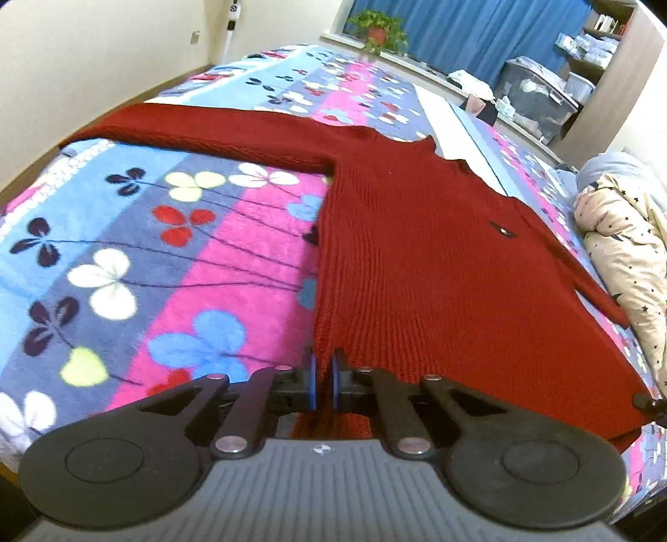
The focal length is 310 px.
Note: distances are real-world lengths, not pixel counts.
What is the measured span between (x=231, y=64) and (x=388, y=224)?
2.245 feet

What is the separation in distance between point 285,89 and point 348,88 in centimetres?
27.5

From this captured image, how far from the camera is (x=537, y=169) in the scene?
1.19m

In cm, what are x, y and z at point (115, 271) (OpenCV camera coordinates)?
(-17.1, -0.7, 21.4)

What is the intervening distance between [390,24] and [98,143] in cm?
213.6

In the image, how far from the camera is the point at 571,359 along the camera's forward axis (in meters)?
0.31

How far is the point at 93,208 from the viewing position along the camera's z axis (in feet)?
0.80

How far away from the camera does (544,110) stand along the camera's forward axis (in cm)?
157.0

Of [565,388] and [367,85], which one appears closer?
[565,388]

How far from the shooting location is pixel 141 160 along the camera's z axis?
0.31m

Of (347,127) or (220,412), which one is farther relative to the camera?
(347,127)

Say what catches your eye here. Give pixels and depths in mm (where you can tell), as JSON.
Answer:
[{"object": "beige star-print quilt", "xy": [625, 259]}, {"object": "dark red knit sweater", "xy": [425, 259], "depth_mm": 344}, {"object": "flowered bedspread", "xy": [175, 267], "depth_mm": 240}, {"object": "potted plant", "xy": [377, 31], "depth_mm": 1572}]

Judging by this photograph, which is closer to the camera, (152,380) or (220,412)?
(220,412)

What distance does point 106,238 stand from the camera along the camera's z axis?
0.23m

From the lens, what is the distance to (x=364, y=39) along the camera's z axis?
161.1 cm

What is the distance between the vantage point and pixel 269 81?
0.63 m

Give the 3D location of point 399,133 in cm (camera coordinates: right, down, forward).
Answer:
(17.6, -34.4, 66.0)

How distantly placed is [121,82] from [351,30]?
4.969 ft
